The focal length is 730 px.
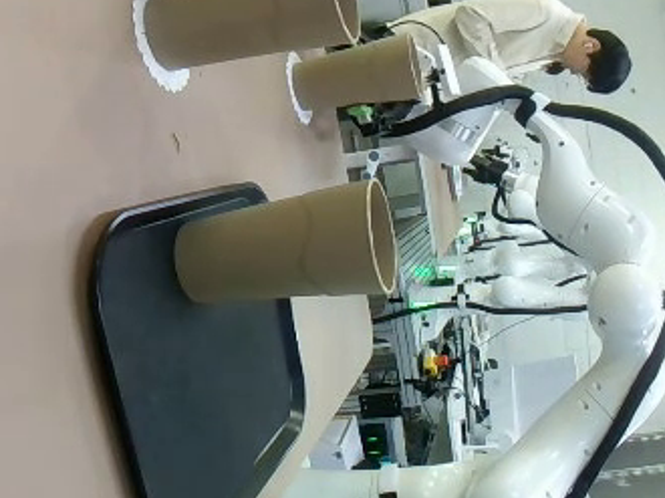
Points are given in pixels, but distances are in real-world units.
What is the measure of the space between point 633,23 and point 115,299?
5363 millimetres

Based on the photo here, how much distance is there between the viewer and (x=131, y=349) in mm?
476

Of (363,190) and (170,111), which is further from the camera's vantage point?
(170,111)

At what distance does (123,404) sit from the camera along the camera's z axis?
438mm

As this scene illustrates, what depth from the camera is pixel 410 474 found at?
103.1 cm

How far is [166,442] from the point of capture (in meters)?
0.50

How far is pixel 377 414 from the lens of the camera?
3.04m

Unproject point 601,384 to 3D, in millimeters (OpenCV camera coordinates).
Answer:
(396, 191, 1008)

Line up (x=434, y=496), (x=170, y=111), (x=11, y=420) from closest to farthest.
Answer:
1. (x=11, y=420)
2. (x=170, y=111)
3. (x=434, y=496)

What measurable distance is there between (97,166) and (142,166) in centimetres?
6.1

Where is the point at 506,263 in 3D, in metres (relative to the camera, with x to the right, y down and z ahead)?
(0.726, 0.050, 2.986)

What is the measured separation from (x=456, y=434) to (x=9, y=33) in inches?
94.11

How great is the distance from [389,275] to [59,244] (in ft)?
0.83

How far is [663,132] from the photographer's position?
5.05 m

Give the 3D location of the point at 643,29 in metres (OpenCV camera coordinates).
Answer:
(2.294, -1.674, 4.937)

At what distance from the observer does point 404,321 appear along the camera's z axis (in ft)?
8.22

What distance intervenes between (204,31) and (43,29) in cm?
14.8

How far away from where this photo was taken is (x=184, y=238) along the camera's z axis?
552 millimetres

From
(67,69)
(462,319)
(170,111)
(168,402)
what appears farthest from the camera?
(462,319)

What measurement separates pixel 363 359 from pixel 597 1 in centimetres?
475.9

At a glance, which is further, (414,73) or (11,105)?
(414,73)

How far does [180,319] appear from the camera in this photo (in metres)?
0.55
